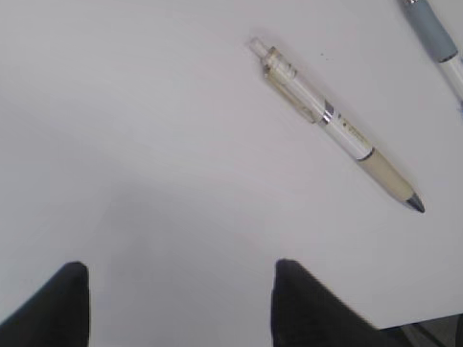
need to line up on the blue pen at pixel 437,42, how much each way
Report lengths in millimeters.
151 to the right and 43 up
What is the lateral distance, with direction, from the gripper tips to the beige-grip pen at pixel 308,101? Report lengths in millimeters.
73 to the right
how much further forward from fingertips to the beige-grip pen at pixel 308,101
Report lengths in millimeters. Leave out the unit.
165
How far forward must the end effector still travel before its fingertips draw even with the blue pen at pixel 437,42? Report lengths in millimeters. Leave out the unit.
186
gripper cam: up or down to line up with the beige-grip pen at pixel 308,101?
up
